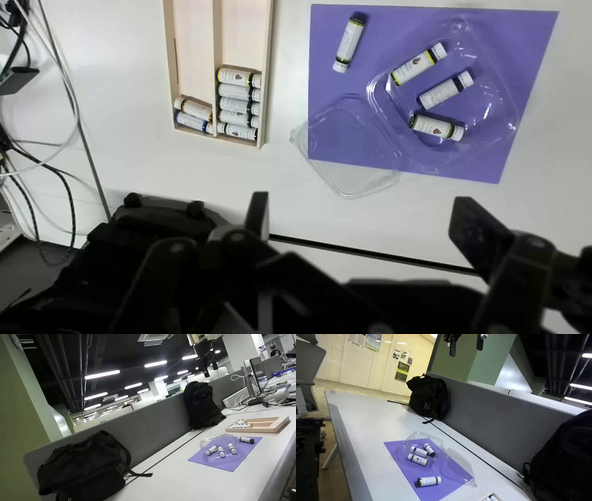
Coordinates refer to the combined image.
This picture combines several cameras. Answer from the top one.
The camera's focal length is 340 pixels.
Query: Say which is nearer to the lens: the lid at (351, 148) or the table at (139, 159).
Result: lid
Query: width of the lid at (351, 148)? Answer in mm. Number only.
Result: 140
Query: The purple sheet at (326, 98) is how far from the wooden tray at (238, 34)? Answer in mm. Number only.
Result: 177
